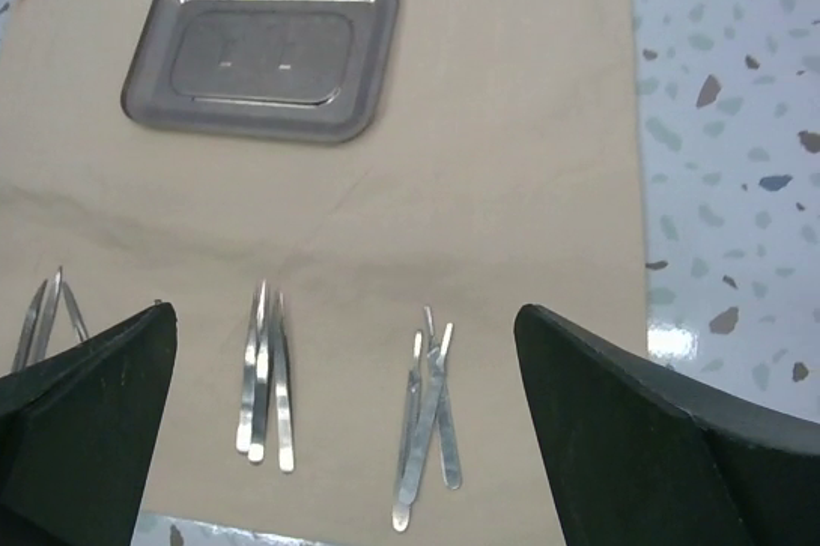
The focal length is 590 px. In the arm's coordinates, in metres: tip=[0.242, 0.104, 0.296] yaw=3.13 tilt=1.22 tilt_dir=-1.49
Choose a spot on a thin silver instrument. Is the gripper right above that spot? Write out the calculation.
Thin silver instrument: at (437, 378)
Spot straight below the gripper: (456, 401)
Error right in the picture: about -0.012 m
Error up in the picture: about 0.017 m
Picture right, in the arm's axes = (cos(yaw), sin(yaw)) = (cos(3.13), sin(3.13)) = (-1.000, 0.012)
Picture up, in the arm's axes = (-sin(yaw), cos(yaw)) = (-0.012, -1.000)
Move = error right * picture right + error up * picture up = -0.012 * (-1.000, 0.012) + 0.017 * (-0.012, -1.000) = (0.012, -0.017) m
Goal = tip + move = (0.242, 0.104) + (0.012, -0.017) = (0.254, 0.087) m
Length of the move = sqrt(0.012^2 + (-0.017)^2) = 0.021 m
Lined up (within 0.02 m)? 0.021 >= 0.02, so no
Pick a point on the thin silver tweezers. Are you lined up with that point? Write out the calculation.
Thin silver tweezers: at (267, 340)
Spot straight below the gripper: (456, 401)
Error right in the picture: about -0.140 m
Error up in the picture: about 0.048 m
Picture right, in the arm's axes = (cos(yaw), sin(yaw)) = (cos(3.13), sin(3.13)) = (-1.000, 0.012)
Picture up, in the arm's axes = (-sin(yaw), cos(yaw)) = (-0.012, -1.000)
Move = error right * picture right + error up * picture up = -0.140 * (-1.000, 0.012) + 0.048 * (-0.012, -1.000) = (0.139, -0.050) m
Goal = tip + move = (0.242, 0.104) + (0.139, -0.050) = (0.381, 0.054) m
Length of the move = sqrt(0.139^2 + (-0.050)^2) = 0.148 m
Lined up (within 0.02 m)? 0.148 >= 0.02, so no
